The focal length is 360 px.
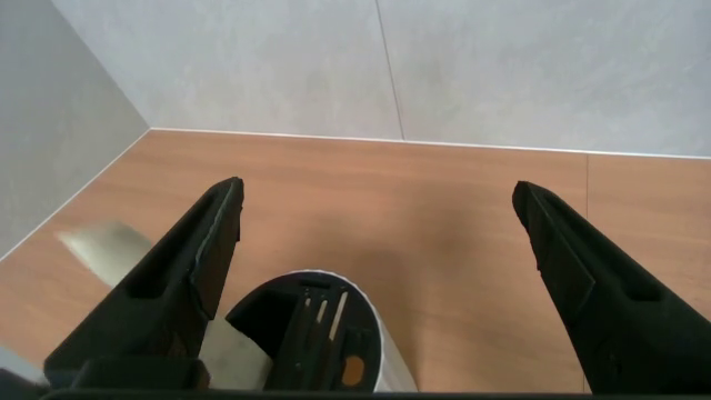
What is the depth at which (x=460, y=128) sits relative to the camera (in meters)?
0.712

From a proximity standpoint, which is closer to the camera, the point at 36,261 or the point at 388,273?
the point at 388,273

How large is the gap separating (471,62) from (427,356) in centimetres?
46.5

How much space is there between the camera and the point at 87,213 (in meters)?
0.865

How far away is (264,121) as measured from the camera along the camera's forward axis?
2.987ft

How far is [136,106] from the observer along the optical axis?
1.048m

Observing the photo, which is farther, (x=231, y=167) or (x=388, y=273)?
(x=231, y=167)

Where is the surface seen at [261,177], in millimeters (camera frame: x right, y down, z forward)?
(-202, -46, 795)

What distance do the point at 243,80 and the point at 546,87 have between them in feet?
2.034

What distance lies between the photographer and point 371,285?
536 mm

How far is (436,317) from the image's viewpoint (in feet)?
1.580

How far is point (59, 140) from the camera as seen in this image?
35.06 inches

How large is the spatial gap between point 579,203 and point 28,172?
3.775ft

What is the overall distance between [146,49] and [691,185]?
1.114 metres

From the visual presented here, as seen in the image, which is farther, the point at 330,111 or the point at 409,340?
the point at 330,111

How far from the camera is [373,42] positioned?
0.644 meters

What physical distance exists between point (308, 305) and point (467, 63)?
0.500 m

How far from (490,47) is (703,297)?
0.436m

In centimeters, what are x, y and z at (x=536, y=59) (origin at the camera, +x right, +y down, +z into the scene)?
(28.6, -21.8, 56.7)

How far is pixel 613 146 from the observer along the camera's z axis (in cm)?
62.3

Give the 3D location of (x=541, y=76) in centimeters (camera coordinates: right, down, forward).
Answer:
(30.3, -19.8, 58.3)
